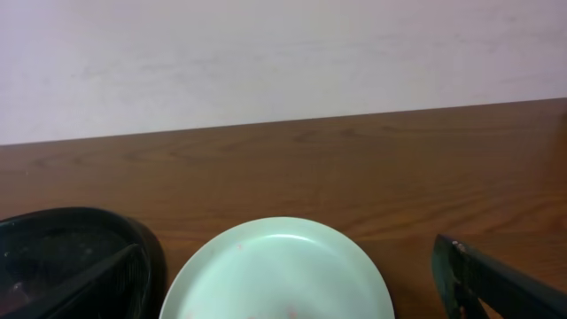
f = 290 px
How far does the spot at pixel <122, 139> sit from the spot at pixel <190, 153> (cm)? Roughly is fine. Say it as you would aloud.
twenty centimetres
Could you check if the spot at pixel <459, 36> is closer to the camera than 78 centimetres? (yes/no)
yes
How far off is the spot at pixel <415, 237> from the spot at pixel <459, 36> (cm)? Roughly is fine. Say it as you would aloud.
forty-three centimetres
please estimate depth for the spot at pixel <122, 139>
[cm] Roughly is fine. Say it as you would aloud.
sixty-three centimetres
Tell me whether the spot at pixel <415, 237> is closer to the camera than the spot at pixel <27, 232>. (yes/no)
yes
